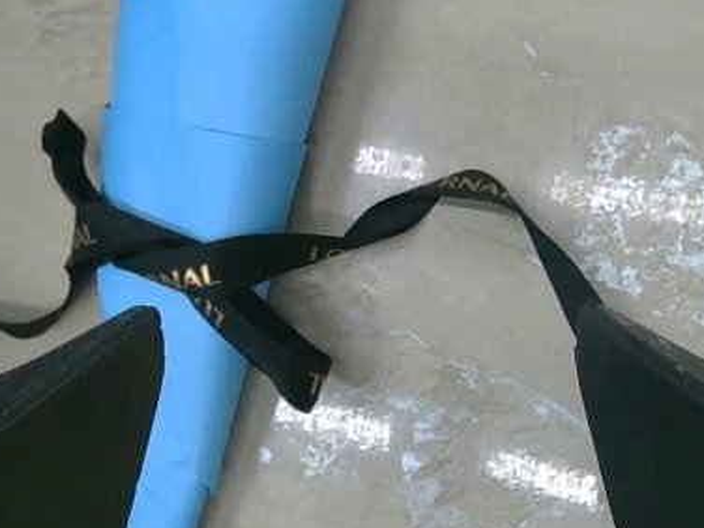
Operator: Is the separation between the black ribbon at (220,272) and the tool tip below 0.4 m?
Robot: Yes.
